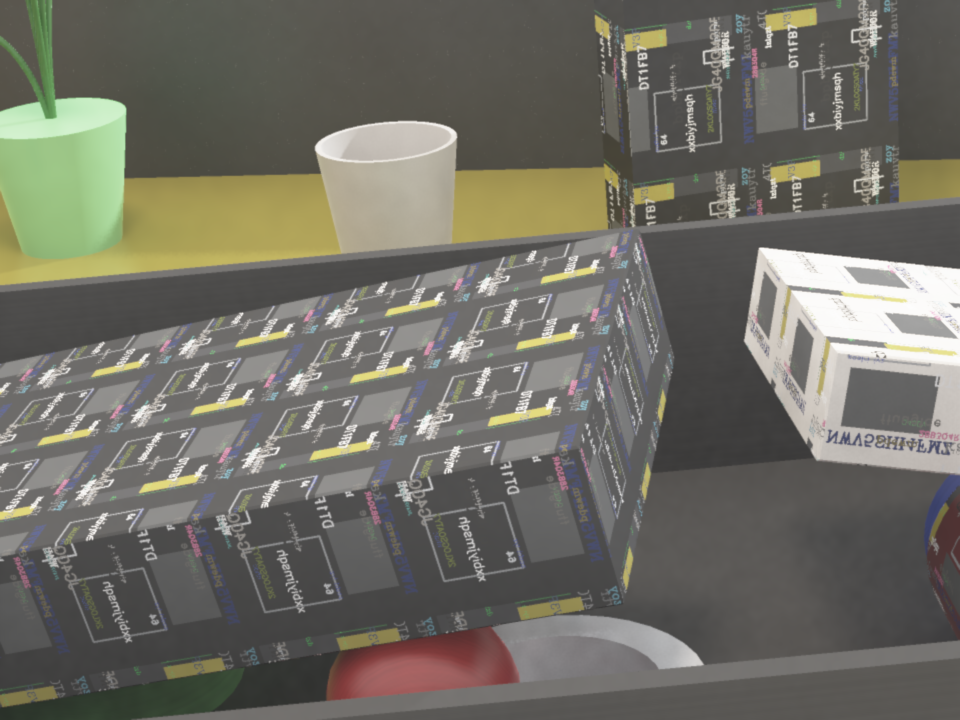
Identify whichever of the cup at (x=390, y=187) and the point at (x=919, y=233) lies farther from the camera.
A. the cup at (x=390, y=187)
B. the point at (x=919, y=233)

A

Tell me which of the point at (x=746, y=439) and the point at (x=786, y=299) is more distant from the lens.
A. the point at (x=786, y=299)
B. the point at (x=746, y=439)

B

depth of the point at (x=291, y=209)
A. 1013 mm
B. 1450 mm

B

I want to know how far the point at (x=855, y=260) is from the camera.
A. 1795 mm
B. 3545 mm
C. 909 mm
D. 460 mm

C

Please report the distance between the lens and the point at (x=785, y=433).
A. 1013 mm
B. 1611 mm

A

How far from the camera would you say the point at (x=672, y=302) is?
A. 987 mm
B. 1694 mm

A

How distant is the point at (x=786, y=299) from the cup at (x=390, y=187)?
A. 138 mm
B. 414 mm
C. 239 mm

B

